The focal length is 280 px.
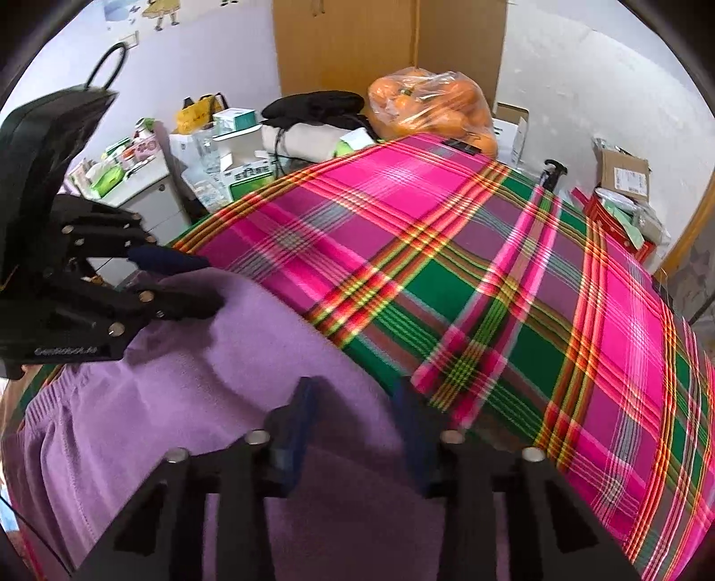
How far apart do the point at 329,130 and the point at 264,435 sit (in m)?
0.59

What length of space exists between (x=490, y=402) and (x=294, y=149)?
1.893ft

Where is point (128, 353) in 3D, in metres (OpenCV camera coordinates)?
(-0.144, 0.025, 0.129)

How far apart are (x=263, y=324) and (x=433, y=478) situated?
0.361 ft

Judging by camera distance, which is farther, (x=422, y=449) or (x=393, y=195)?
(x=393, y=195)

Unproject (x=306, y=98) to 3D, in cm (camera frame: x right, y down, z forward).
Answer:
(-10.7, -47.5, 46.0)

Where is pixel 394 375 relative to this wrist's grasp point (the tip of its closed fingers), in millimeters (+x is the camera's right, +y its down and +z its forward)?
(19, -6, 4)

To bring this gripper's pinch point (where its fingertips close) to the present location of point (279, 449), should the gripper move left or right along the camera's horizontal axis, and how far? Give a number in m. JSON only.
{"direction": "left", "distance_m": 0.023}

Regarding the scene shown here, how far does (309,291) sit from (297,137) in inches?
19.36

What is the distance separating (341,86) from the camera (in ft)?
2.37

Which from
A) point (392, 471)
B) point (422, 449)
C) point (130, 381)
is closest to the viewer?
point (422, 449)

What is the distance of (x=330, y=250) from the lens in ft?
0.60

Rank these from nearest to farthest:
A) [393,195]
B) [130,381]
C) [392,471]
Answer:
[392,471] < [130,381] < [393,195]

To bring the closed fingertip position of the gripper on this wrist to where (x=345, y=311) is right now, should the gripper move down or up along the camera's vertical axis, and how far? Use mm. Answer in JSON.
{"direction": "up", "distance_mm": 38}

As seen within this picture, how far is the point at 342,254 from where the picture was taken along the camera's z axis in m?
0.18

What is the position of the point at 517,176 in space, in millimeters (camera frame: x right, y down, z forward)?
(202, -171, 265)

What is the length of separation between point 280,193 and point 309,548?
0.26 meters

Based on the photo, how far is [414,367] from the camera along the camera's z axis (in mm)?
135

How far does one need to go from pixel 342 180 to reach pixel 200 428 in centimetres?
23.1

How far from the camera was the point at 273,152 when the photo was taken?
486 mm

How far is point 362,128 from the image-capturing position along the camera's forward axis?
40.5cm

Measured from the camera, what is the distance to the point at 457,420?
119 mm

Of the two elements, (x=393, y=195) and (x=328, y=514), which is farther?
(x=393, y=195)

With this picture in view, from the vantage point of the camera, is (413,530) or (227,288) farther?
(227,288)

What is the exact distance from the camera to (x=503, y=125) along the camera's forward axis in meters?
0.76

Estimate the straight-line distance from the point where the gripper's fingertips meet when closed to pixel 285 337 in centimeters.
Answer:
4.3

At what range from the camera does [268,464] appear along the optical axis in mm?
68
